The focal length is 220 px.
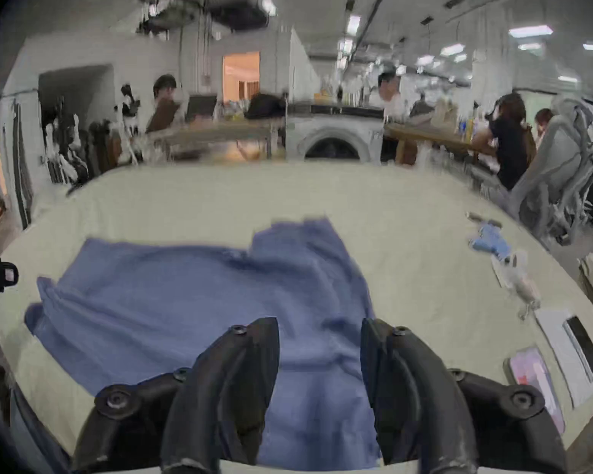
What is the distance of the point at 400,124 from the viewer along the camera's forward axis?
3.530ft

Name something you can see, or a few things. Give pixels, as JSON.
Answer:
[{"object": "office chair", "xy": [564, 172]}, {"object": "phone", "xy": [534, 381]}]

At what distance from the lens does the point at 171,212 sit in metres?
0.525

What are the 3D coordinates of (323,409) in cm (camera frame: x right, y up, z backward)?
(2.1, -17.1, -16.9)

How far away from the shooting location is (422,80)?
513.7 centimetres

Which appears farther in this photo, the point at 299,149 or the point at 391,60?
the point at 391,60

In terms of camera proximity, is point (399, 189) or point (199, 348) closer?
point (199, 348)

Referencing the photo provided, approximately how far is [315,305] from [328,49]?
8.214m

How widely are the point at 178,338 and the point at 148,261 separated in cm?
19.4

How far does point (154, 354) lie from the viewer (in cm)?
21.0

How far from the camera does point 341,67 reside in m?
5.746

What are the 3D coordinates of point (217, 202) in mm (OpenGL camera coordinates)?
(-218, 94, -569)

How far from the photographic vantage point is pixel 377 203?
0.555m

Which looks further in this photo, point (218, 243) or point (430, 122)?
point (430, 122)

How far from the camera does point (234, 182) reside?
0.710m

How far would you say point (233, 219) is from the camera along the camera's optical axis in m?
0.489

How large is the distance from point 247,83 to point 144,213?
20.480 ft

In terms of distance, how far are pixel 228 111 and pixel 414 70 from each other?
789.1cm
